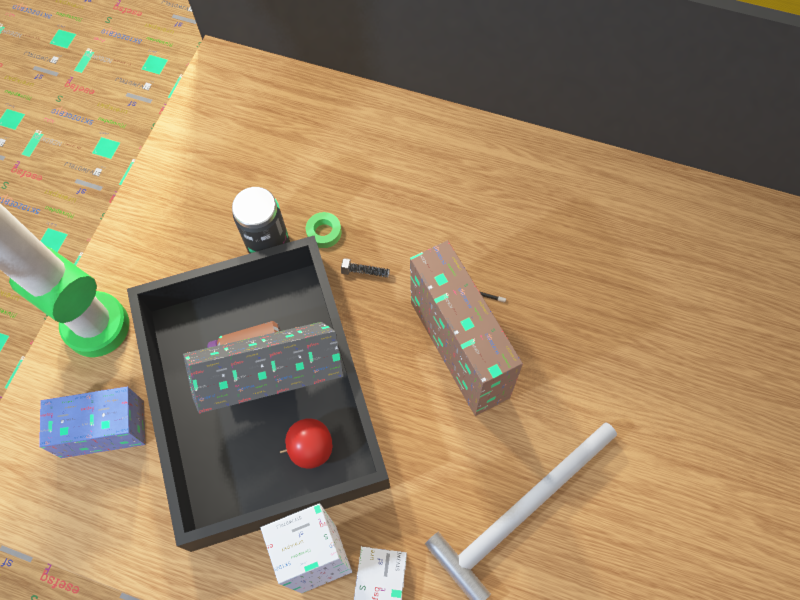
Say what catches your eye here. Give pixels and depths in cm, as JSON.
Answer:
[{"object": "box", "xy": [463, 328], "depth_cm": 109.3}]

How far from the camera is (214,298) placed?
1299 millimetres

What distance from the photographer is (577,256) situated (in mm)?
1318

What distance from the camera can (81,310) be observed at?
1.145 m

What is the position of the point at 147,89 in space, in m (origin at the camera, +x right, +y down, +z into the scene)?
(-0.767, -0.639, 2.425)

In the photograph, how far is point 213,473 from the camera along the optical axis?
3.895 ft

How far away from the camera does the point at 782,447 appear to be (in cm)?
118.7

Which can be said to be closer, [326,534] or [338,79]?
[326,534]

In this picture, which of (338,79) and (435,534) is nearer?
(435,534)

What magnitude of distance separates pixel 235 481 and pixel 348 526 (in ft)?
0.593

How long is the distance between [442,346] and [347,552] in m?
0.329

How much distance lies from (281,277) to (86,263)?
330mm

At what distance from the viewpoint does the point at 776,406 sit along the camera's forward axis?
3.974 ft

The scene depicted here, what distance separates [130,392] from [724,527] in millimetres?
882

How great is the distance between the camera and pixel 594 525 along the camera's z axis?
45.22 inches

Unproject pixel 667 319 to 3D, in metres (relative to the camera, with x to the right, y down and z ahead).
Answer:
(0.426, 0.031, 1.271)

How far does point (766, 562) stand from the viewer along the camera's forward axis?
112.4 centimetres

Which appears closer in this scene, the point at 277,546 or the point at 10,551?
the point at 277,546
